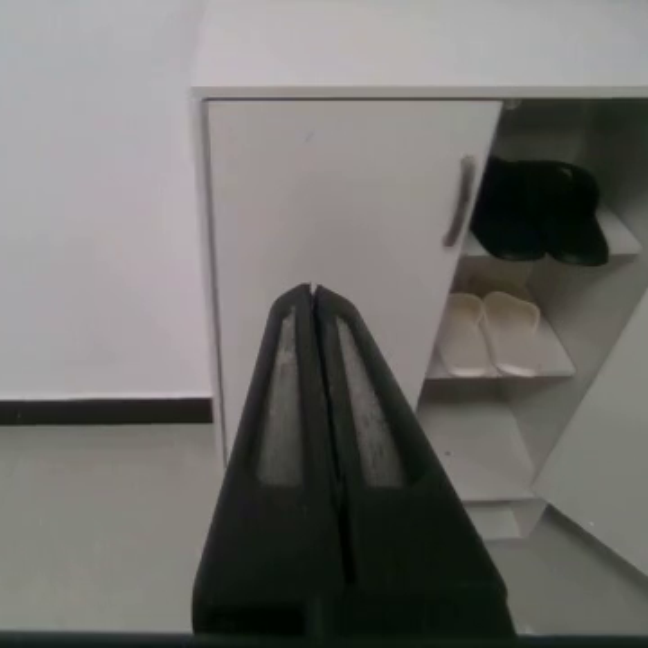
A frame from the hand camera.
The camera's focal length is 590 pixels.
Could you tell me the width of the white slipper at (x=512, y=314) in centimeters? A rough figure will do. Reply in plain English. Answer: roughly 8 cm
Depth check: which is nearer the camera, the metal handle at (x=468, y=159) or the white slipper at (x=512, y=314)? Reply in plain English. Answer: The metal handle is the nearer one.
Distance from the metal handle at (x=468, y=159) to the white slipper at (x=512, y=314) in centimeters? A rough figure will do. Reply in plain English. Answer: Around 47 cm.
